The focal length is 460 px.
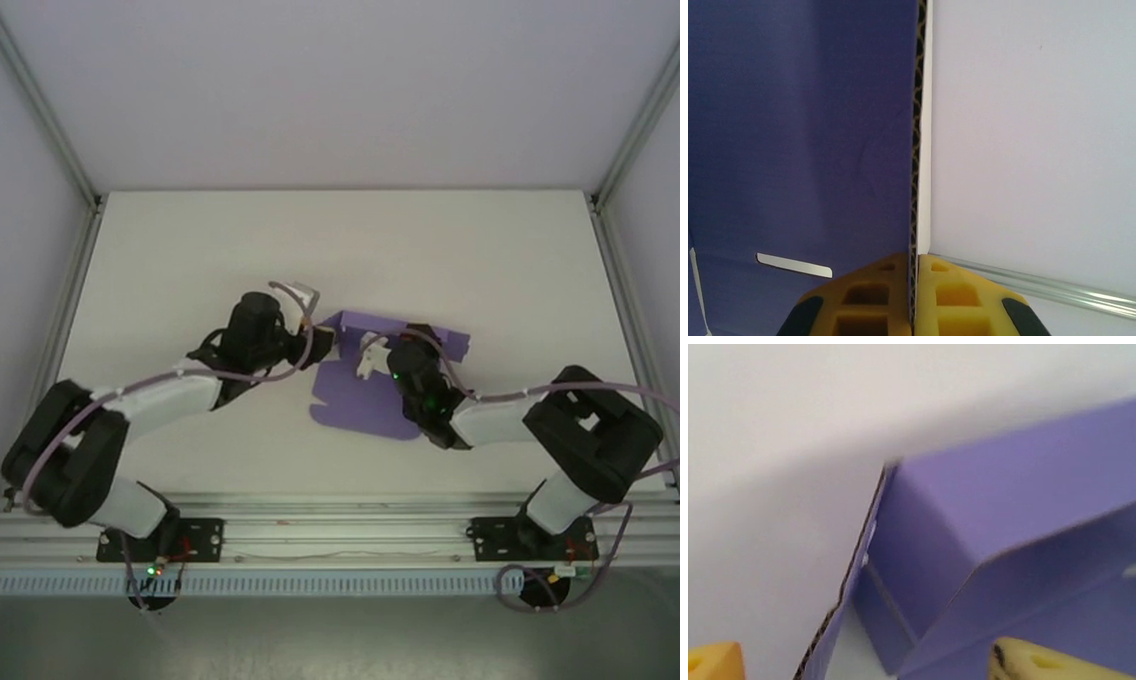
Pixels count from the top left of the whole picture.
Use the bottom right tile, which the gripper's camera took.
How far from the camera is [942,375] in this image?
30.1cm

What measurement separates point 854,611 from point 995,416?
15.6 centimetres

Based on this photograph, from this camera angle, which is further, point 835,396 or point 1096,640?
point 835,396

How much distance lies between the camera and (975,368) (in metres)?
0.313

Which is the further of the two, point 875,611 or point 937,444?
point 937,444

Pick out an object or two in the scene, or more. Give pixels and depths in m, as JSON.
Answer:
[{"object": "box", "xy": [1040, 488], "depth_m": 0.146}]

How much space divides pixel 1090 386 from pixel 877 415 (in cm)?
16.1

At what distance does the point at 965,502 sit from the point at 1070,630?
13.1 cm

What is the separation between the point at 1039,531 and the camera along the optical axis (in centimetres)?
13.7

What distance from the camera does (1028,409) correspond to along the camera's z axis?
30.6 centimetres

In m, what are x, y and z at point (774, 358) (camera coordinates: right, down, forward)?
(-0.084, -0.094, 0.272)

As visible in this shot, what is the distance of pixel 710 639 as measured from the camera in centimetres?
18.8

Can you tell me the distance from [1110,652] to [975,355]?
20.1 centimetres

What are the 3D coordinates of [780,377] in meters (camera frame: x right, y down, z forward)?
(-0.078, -0.080, 0.265)

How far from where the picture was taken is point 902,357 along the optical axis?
0.300 metres

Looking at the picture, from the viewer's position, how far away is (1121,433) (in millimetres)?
169

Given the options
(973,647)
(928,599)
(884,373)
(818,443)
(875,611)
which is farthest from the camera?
(884,373)

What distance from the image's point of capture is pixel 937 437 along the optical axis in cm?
27.4
